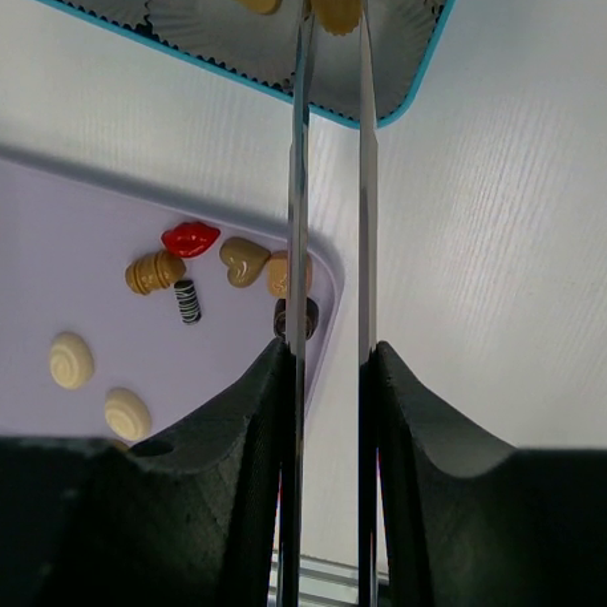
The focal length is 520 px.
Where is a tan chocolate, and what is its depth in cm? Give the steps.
Position in the image: (160, 268)
Endpoints: (127, 280), (184, 263)
Size in pixels = √((184 - 127)² + (280 - 263)²) = 59 px
Actual size ≈ 3.4 cm
Distance = focal length · actual size / size in pixels = 520 · 3.4 / 59 = 30.0 cm
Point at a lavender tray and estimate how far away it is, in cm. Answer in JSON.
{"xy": [65, 231], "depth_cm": 30.3}
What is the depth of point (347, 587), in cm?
42.1
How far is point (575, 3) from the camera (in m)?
0.240
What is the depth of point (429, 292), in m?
0.307
